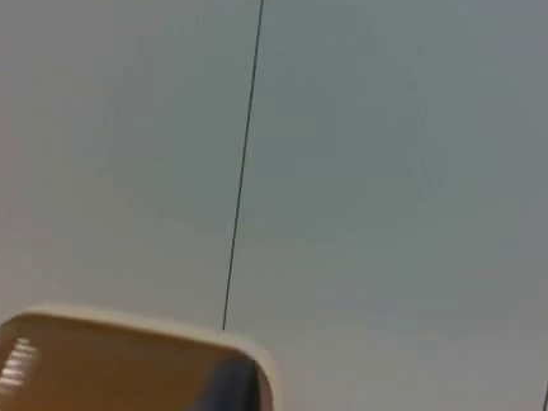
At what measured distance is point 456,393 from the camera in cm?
92.4

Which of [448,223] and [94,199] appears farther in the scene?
[94,199]

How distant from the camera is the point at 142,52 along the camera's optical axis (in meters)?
0.944

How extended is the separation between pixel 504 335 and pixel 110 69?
22.43 inches

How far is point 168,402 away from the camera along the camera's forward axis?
78.5 cm

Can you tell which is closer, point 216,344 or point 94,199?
point 216,344

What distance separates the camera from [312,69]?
2.912 ft

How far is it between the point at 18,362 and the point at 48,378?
3.5cm

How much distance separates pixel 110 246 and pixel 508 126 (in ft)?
1.707

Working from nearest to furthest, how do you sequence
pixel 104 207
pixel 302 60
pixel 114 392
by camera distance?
pixel 114 392 < pixel 302 60 < pixel 104 207

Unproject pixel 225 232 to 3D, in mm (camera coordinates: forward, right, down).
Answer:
(966, -61, 34)

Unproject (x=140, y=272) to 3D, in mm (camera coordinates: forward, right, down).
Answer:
(1014, -174, 87)

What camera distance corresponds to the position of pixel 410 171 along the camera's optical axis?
0.881 m

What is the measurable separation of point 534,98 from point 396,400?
0.397 meters

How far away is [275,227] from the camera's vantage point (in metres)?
0.945

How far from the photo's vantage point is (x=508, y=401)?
2.972 ft

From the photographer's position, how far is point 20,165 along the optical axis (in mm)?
1030

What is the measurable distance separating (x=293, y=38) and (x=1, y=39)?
38.4cm

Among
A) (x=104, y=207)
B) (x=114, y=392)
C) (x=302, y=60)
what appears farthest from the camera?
(x=104, y=207)

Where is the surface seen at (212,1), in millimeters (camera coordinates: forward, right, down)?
(904, -72, -238)

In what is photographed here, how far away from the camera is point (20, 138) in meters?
1.021

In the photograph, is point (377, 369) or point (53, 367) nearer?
point (53, 367)

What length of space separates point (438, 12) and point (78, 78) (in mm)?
449
